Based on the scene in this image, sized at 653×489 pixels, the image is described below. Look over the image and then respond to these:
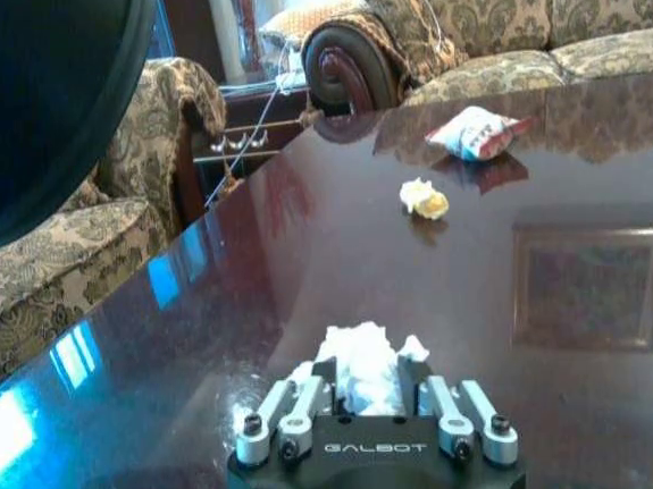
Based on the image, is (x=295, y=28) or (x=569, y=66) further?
(x=295, y=28)

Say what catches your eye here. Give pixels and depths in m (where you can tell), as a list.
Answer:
- yellowish paper scrap (424, 199): 0.366 m
- crinkled wrapper (476, 131): 0.463 m
- crumpled white tissue (370, 356)

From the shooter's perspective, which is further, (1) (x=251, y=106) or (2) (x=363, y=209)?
(1) (x=251, y=106)

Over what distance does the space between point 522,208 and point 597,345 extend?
0.16 m

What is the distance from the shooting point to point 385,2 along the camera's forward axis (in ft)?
4.29

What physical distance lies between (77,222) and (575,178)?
93.1 cm

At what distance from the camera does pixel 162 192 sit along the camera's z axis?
964mm

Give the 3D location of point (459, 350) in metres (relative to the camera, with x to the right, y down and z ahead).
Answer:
(0.078, 0.047, 0.213)

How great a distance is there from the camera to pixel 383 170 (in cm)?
50.9

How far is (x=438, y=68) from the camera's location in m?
1.32

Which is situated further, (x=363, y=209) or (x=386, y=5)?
(x=386, y=5)

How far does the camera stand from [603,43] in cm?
119.3

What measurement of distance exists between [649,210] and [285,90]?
1.32 meters

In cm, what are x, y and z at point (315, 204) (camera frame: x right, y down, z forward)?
(-1.4, -3.6, 45.5)

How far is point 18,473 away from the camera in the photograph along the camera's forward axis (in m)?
0.22

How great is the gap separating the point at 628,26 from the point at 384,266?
1603mm

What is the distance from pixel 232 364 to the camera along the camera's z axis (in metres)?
0.25

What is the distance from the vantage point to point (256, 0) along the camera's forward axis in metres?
2.25
